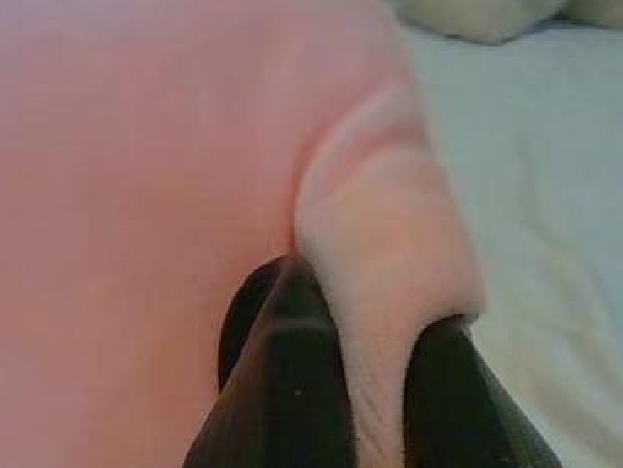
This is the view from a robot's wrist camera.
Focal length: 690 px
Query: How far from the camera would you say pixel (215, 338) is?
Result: around 10.0 cm
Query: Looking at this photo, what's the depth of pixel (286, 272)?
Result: around 8.6 cm
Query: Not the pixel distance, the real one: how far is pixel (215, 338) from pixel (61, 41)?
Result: around 6.1 cm
